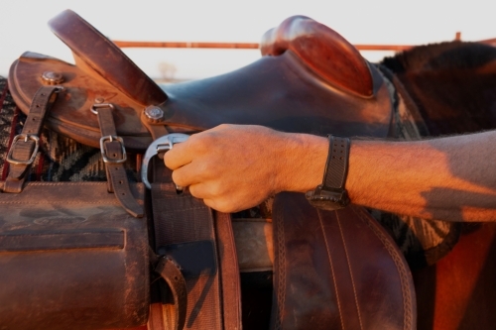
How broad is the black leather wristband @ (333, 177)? 1.8 cm
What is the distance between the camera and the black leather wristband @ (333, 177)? 52.3 cm
